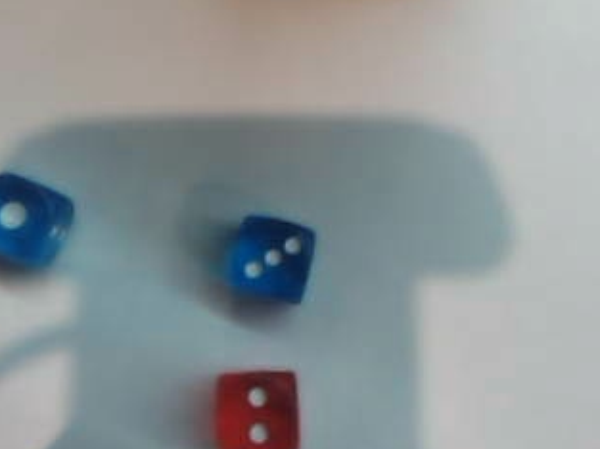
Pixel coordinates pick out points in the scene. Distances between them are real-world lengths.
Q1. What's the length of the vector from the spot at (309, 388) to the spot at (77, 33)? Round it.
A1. Around 7 centimetres, point to point.

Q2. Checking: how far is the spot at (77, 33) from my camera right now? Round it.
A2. Roughly 15 centimetres.

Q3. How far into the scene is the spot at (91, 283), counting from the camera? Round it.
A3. I'd say 14 centimetres.

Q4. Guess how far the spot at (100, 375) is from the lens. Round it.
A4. Maybe 14 centimetres.

